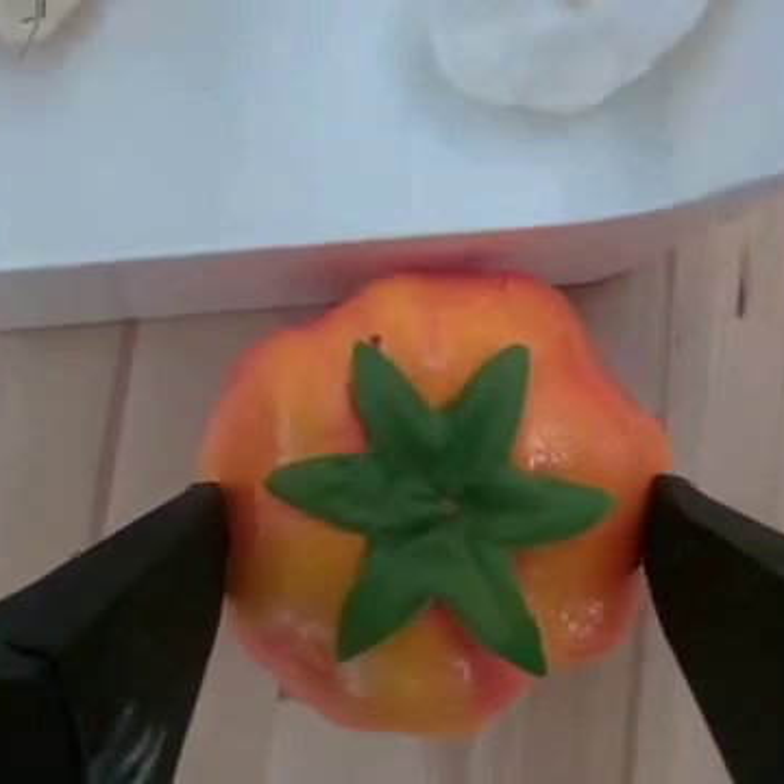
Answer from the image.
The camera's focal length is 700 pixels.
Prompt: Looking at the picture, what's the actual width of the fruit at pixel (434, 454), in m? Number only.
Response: 0.067

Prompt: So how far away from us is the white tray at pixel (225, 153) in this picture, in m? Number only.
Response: 0.142

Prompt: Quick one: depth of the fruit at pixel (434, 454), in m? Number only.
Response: 0.097

